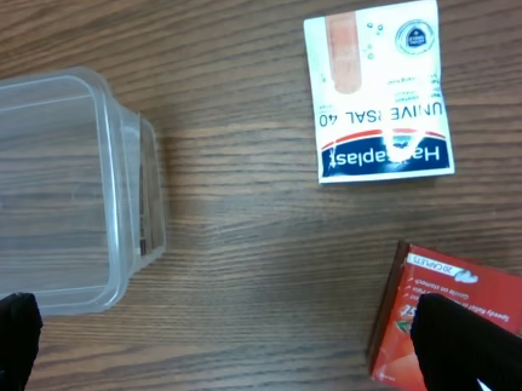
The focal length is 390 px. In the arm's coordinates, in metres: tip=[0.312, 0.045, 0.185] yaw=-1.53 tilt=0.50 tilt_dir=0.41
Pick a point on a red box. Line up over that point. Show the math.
Red box: pixel (488, 289)
Spot straight below the gripper: (272, 228)
Gap right in the image ≈ 0.127 m
Gap up in the image ≈ -0.028 m
Image right, in the arm's axes = (cos(yaw), sin(yaw)) = (cos(-1.53), sin(-1.53)) = (0.041, -0.999)
Image up, in the arm's axes = (-sin(yaw), cos(yaw)) = (0.999, 0.041)
Move = gap right * image right + gap up * image up = 0.127 * (0.041, -0.999) + (-0.028) * (0.999, 0.041) = (-0.023, -0.128) m
New position = tip + move = (0.312, 0.045) + (-0.023, -0.128) = (0.289, -0.083) m
Length of the move = sqrt((-0.023)^2 + (-0.128)^2) = 0.130 m
Lined up before the move (within 0.02 m)? 0.130 >= 0.02, so no
